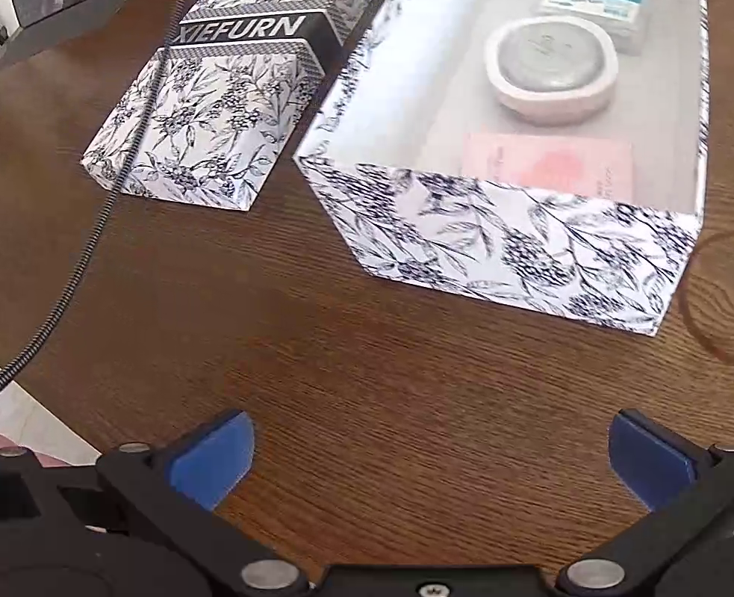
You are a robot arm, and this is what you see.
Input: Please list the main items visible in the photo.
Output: Open patterned box, patterned lid, round case, pink packet, cable, gripper, tabletop.
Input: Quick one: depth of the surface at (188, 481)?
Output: About 0.094 meters
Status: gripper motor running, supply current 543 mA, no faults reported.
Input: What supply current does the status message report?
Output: 543 mA
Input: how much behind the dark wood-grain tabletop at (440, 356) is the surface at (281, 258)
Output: About 0.055 meters
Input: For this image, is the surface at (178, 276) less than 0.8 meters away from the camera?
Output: Yes
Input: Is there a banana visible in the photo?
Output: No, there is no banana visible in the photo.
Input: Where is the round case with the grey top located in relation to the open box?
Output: The round case is inside the open box.
